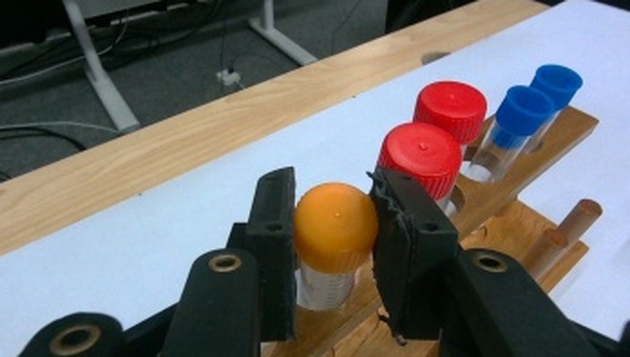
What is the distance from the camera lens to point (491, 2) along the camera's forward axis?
575mm

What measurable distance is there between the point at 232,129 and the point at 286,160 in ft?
0.273

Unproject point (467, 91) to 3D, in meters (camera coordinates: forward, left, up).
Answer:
(0.125, -0.047, 0.027)

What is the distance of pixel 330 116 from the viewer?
337 millimetres

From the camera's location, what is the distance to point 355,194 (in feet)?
0.290

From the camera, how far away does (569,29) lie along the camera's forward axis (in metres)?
0.470

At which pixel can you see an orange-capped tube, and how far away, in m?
(334, 231), 0.083 m

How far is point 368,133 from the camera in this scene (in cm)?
32.3

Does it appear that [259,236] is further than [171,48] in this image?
No

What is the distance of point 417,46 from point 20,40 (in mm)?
1894

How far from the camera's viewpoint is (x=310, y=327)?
0.384ft

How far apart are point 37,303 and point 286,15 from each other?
1.995 m

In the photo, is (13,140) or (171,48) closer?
(13,140)

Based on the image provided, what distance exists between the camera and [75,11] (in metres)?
1.280

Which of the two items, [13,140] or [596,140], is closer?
[596,140]

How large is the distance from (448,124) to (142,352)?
3.88 inches

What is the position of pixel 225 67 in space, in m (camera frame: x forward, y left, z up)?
(1.607, 0.368, 0.452)

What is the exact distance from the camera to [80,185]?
297mm
